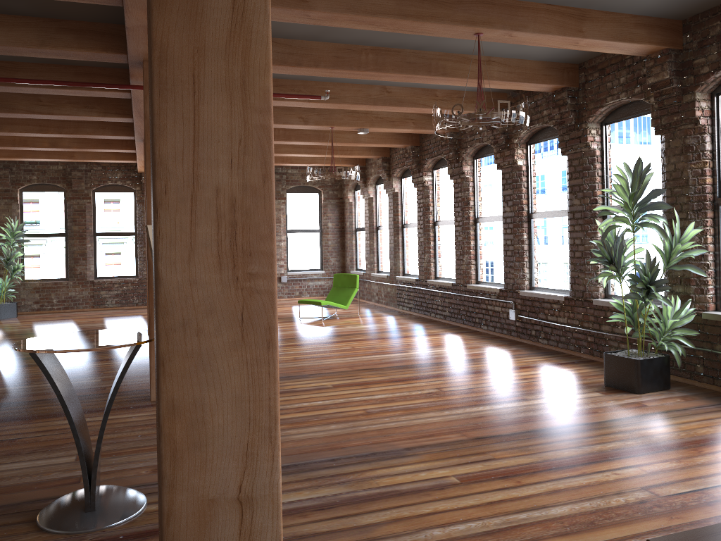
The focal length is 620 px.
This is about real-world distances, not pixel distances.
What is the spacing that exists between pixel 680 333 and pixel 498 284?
3762 mm

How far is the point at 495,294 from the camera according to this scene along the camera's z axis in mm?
9079

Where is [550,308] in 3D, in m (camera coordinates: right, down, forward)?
(2.39, 0.84, 7.84)

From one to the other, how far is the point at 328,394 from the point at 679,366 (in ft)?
10.4

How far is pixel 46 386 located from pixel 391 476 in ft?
14.1

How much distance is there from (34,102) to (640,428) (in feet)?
25.4

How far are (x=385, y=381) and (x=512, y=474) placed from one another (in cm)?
261

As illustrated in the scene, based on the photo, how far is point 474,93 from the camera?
16.0 feet

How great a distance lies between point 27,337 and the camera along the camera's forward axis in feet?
32.7

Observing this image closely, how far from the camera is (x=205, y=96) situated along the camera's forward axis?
1511mm

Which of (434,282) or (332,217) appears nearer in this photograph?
(434,282)

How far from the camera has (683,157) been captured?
5.87 meters

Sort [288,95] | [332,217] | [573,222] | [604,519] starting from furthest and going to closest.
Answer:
[332,217], [573,222], [288,95], [604,519]

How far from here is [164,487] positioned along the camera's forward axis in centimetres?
147

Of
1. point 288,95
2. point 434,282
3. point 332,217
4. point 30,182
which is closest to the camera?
point 288,95

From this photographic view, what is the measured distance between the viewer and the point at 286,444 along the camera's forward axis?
4357mm

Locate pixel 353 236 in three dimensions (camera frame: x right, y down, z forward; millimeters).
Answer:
(-183, -132, 15459)

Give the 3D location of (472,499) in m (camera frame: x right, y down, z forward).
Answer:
(0.60, 1.39, 3.36)

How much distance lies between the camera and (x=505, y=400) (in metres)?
5.40

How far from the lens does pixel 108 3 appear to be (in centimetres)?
441

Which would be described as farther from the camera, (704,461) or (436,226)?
(436,226)

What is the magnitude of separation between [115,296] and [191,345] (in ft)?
44.9

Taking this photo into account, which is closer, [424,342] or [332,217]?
[424,342]
